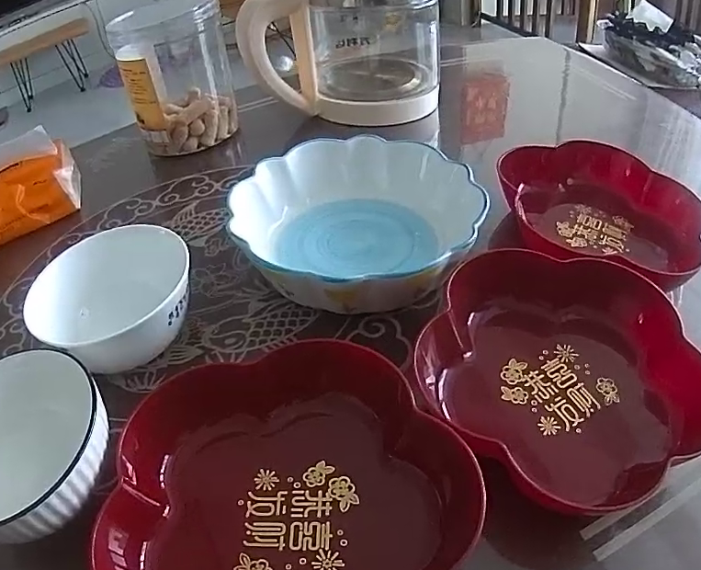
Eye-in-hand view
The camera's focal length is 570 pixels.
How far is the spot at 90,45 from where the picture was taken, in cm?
243.5

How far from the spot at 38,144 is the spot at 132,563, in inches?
16.2

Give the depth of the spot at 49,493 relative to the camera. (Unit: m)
0.218

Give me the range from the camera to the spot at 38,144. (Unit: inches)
18.6

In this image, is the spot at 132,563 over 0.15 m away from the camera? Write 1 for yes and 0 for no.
1

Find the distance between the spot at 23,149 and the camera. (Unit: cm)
46.8

